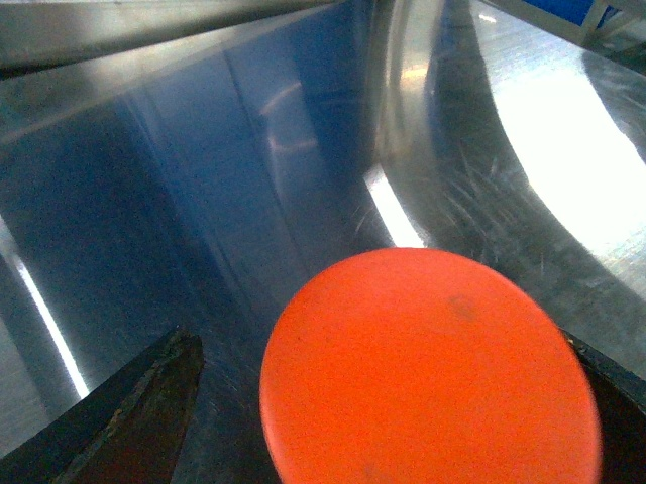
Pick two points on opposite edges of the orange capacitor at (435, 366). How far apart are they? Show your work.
Physical size ≈ 5.4 cm
Opposite edges: (262, 366), (580, 366)
Apparent size = 580 - 262 = 318 px
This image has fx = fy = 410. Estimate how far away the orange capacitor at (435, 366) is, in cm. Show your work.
Distance = focal length × physical size / apparent size = 410 × 5.4 / 318 = 7.0 cm
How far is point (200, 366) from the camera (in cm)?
9.7
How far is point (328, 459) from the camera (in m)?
0.061
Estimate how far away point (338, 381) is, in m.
0.067
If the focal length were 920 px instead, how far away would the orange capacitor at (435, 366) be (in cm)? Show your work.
Distance = focal length × physical size / apparent size = 920 × 5.4 / 318 = 15.6 cm
